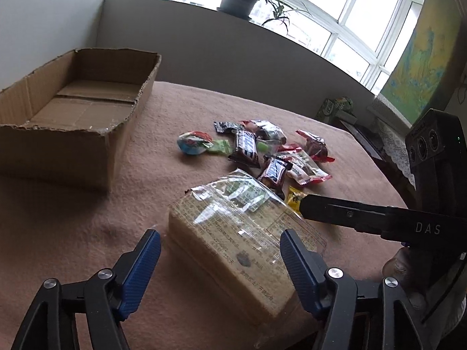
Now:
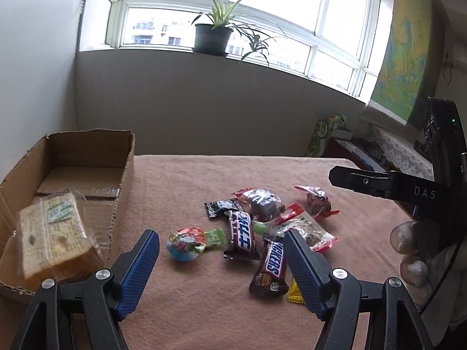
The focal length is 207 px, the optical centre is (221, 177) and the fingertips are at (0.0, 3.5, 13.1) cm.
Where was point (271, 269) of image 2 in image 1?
[270, 176]
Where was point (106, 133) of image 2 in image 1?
[134, 52]
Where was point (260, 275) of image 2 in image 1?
[260, 179]
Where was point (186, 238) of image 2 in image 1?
[195, 137]
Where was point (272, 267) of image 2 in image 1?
[271, 175]
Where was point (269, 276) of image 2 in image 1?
[268, 181]
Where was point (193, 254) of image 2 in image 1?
[201, 149]
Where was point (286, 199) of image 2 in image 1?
[287, 137]
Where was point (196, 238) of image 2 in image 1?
[204, 138]
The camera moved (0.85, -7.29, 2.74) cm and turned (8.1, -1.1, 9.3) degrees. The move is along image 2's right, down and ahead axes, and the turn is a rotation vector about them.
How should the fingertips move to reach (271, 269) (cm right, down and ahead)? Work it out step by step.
Same point in image 1: (270, 176)
Lens distortion: too large to triangulate
Estimated depth ~ 19.1 cm
Right of the camera ~ 5.1 cm
Down from the camera ~ 9.4 cm
From the fingertips = (right, down, depth) - fingertips = (5.1, 9.4, 19.1) - (0.0, 3.5, 13.1) = (5.1, 5.9, 6.0) cm
Between the fingers? no
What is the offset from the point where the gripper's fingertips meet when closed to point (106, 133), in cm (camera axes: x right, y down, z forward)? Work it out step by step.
Same point in image 1: (134, 52)
Lens distortion: too large to triangulate
Estimated depth ~ 27.7 cm
Right of the camera ~ -17.5 cm
Down from the camera ~ -6.7 cm
From the fingertips = (right, down, depth) - fingertips = (-17.5, -6.7, 27.7) - (0.0, 3.5, 13.1) = (-17.5, -10.2, 14.6) cm
Between the fingers? no
